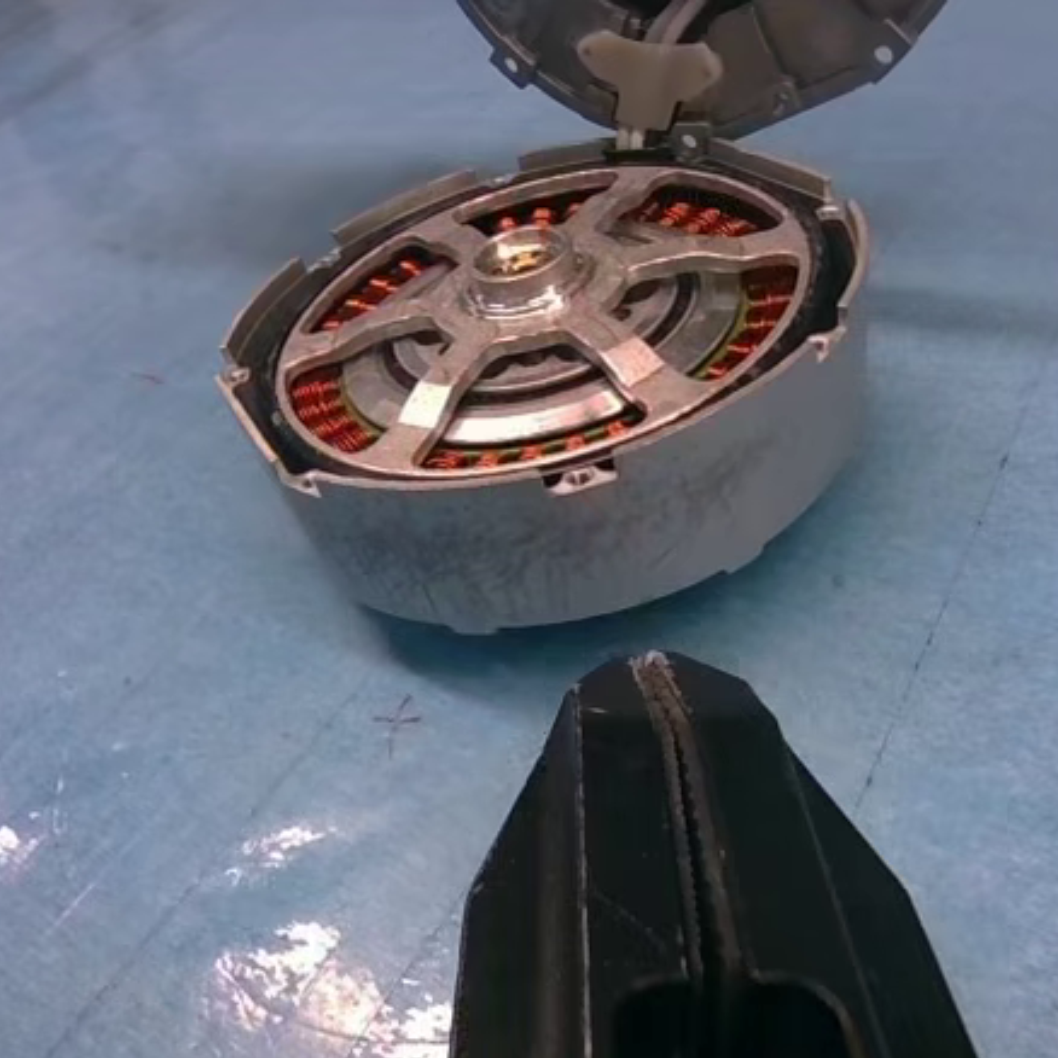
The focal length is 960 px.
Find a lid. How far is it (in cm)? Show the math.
Position in the image: (650, 66)
Edges: (501, 68), (890, 68)
Apparent span = 890 − 501 = 389 px
Real span ≈ 6.6 cm
Distance from the camera = focal length × real span / apparent span = 960 × 6.6 / 389 = 16.3 cm
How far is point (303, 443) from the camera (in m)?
0.135
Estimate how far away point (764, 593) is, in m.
0.138
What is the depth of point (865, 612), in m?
0.131
